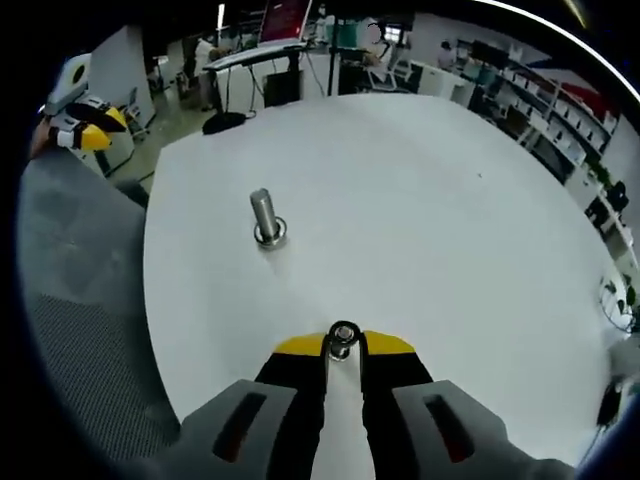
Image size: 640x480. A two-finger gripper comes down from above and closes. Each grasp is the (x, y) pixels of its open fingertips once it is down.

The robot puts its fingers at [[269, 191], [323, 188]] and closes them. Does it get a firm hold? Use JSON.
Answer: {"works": false, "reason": "misses"}

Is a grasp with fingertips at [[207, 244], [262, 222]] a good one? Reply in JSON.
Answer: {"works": false, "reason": "finger_hits_object"}

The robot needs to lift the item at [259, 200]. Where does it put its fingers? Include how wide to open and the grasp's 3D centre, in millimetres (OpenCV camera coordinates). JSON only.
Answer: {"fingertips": [[247, 224], [285, 213]], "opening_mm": 40, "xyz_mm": [-69, -20, 198]}

